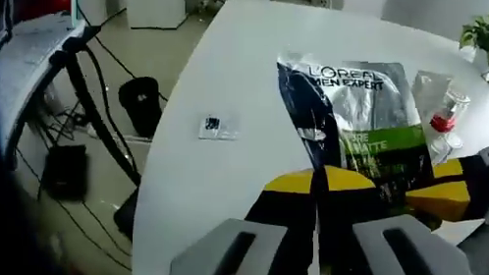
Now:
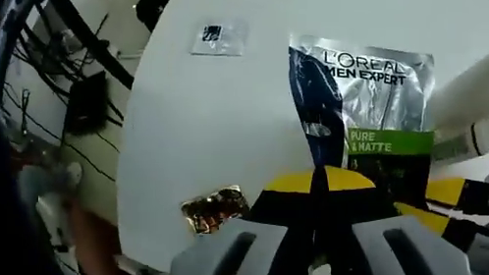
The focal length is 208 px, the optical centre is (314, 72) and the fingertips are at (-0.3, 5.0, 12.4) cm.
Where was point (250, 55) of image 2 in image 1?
[244, 139]
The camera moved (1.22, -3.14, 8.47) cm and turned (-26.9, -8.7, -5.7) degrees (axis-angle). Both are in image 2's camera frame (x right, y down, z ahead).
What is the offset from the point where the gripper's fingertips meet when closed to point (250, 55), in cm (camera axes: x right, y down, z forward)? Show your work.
In image 1: (244, 139)
Lens distortion: too large to triangulate
Estimated depth ≈ 22.3 cm
Right of the camera ≈ -7.1 cm
Down from the camera ≈ -1.9 cm
From the fingertips = (right, down, depth) − fingertips = (-7.1, -1.9, 22.3) − (-0.3, 5.0, 12.4) = (-6.8, -6.9, 9.9) cm
Would closing now pinch that exact spot? no
